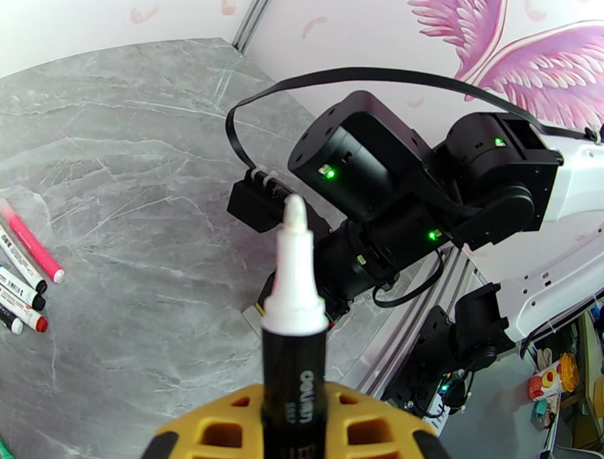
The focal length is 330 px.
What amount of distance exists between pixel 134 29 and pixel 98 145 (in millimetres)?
342

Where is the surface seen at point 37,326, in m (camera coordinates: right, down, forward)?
(-0.234, 0.083, 0.197)

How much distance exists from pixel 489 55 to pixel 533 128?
0.442m

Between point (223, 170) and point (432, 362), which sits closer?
point (432, 362)

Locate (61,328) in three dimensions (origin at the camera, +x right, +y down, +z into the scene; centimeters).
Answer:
(-22.1, 8.9, 21.9)

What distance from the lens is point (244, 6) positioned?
650mm

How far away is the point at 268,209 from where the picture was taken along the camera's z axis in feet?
0.893

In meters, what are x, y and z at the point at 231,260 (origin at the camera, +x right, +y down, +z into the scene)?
(-0.079, 0.035, 0.357)

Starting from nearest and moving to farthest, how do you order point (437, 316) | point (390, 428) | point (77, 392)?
point (390, 428) → point (77, 392) → point (437, 316)

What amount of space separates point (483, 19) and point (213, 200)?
0.592 meters

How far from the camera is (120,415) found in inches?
8.13

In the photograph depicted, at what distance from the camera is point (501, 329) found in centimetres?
28.1

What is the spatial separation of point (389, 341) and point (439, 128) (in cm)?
42.7

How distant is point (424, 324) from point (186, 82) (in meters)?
0.573

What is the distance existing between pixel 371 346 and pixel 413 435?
1.138 feet

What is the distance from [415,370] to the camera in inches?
14.79

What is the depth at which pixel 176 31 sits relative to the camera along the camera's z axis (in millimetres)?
579

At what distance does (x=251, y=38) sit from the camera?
72.0 centimetres

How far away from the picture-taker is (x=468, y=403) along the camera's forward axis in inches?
15.56

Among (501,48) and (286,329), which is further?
(501,48)

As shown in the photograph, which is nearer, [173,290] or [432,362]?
[173,290]

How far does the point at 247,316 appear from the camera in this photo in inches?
12.73

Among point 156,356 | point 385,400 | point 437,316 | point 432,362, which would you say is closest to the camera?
point 156,356
